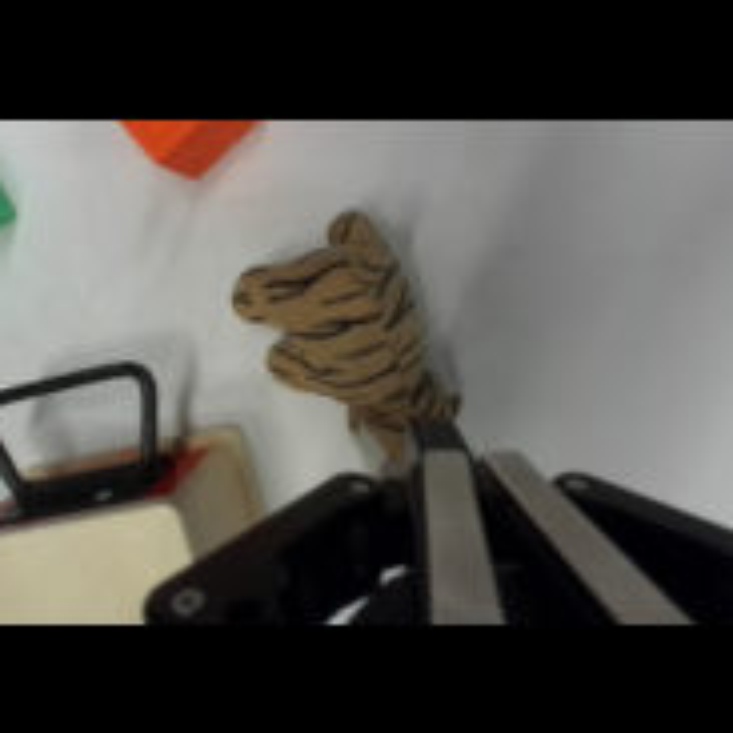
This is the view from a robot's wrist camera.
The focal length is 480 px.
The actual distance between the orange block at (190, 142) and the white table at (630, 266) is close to 9.2 inches.
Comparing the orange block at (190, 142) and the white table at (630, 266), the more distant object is the white table.
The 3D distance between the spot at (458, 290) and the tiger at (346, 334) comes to 3.7 inches.
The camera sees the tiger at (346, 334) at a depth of 8.1 inches.
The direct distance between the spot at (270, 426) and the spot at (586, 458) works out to 7.4 inches.
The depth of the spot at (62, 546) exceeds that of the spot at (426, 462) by 3.3 inches.
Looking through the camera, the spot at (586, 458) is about 11.5 inches away.
